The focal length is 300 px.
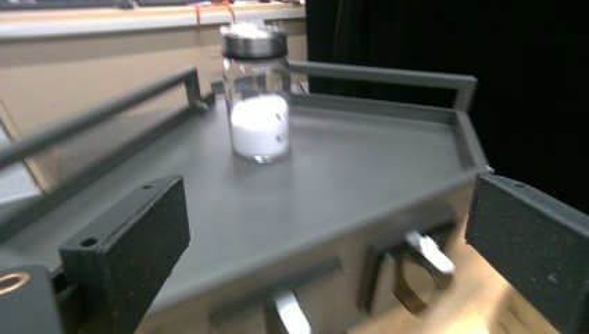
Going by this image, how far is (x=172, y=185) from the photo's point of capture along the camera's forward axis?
0.277 feet

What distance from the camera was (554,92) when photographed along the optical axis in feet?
2.517

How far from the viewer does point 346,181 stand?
0.887 ft

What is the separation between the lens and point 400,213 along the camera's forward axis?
7.80 inches

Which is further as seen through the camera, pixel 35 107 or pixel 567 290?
pixel 35 107

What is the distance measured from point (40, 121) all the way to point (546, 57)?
5.978ft

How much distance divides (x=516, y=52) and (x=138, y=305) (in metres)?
1.074

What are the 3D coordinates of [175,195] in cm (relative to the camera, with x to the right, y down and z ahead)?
(-3.4, 0.8, 8.7)

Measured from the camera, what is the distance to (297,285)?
0.180m

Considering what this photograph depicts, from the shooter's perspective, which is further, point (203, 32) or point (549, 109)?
point (203, 32)

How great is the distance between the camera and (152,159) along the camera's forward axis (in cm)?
31.3

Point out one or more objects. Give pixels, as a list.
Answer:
- dark grey railed tray (361, 167)

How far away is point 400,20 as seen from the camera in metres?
1.206

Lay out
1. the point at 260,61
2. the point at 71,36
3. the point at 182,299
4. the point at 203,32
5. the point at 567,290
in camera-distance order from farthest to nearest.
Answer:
the point at 203,32
the point at 71,36
the point at 260,61
the point at 182,299
the point at 567,290

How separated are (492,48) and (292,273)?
1.034 m

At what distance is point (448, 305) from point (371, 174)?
0.443ft

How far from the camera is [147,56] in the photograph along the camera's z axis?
1431 millimetres

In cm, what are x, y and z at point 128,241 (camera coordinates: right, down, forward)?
(-3.6, 1.6, 6.5)
